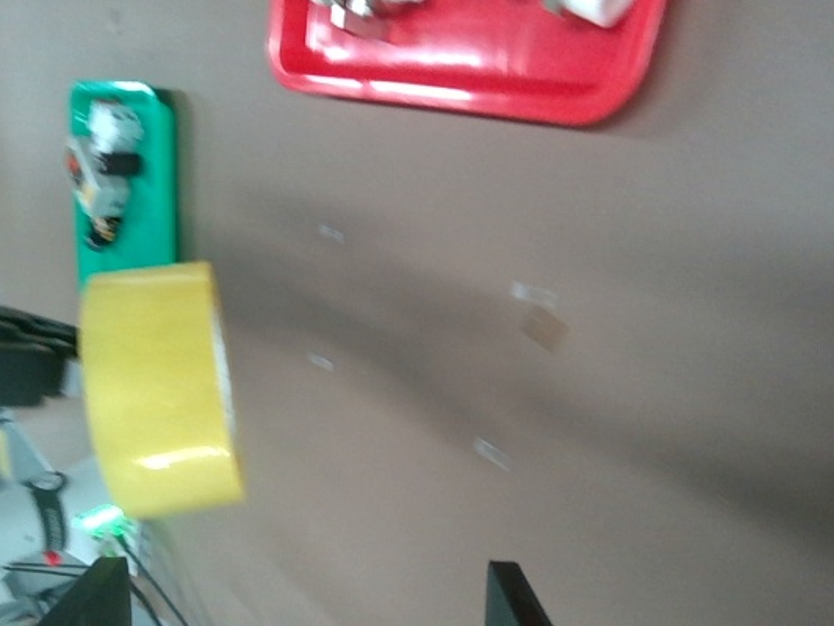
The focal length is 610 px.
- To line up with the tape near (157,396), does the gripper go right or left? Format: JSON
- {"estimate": "left"}
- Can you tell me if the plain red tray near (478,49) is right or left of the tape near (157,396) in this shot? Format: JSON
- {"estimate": "right"}
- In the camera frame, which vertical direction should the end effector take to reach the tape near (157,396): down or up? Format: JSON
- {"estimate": "up"}
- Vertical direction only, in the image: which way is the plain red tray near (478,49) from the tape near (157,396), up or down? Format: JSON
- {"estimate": "up"}
